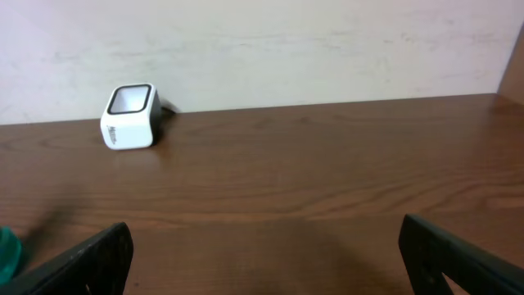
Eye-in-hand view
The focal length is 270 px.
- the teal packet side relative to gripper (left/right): left
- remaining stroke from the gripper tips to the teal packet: 13.5 centimetres
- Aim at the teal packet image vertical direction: down
